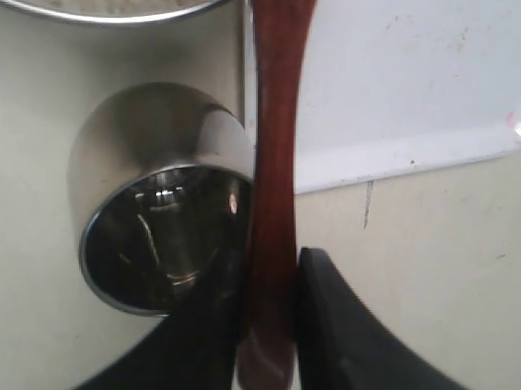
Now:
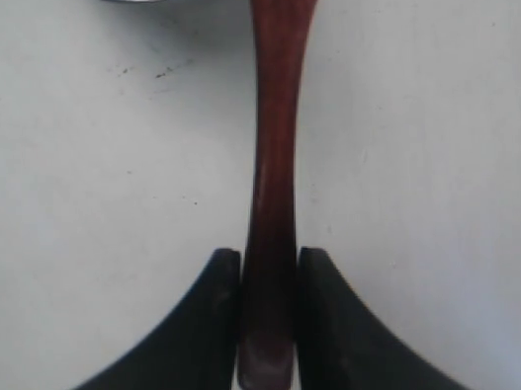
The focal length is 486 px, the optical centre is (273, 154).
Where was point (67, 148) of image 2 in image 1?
[29, 320]
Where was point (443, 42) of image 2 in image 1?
[341, 263]
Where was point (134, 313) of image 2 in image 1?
out of view
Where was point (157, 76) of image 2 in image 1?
hidden
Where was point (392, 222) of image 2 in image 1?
hidden
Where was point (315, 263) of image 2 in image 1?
on the gripper
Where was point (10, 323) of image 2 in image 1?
out of view
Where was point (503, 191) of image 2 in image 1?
hidden
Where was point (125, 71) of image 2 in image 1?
hidden
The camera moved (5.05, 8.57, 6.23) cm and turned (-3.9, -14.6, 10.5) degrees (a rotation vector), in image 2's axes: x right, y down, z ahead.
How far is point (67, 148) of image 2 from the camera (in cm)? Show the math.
In image 1: (29, 320)
Lens distortion: small
Without the rotation = (29, 320) rotated by (3.9, 14.6, -10.5) degrees = (199, 299)
Parallax in y = 299 - 148 = 151 px
Pixels from centre = 299 - 154 = 145 px
Depth = (focal length * move down - pixels from centre * move ahead) / parallax = (486 * 8.57 - 145 * 6.23) / 151 = (4165.02 - 903.35) / 151 = 3261.67 / 151 = 21.6 cm
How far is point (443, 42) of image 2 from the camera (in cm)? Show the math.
In image 1: (341, 263)
Lens distortion: small
Without the rotation = (341, 263) rotated by (3.9, 14.6, -10.5) degrees = (490, 209)
Parallax in y = 209 - 42 = 167 px
Pixels from centre = 209 - 154 = 55 px
Depth = (focal length * move down - pixels from centre * move ahead) / parallax = (486 * 8.57 - 55 * 6.23) / 167 = (4165.02 - 342.65) / 167 = 3822.37 / 167 = 22.9 cm
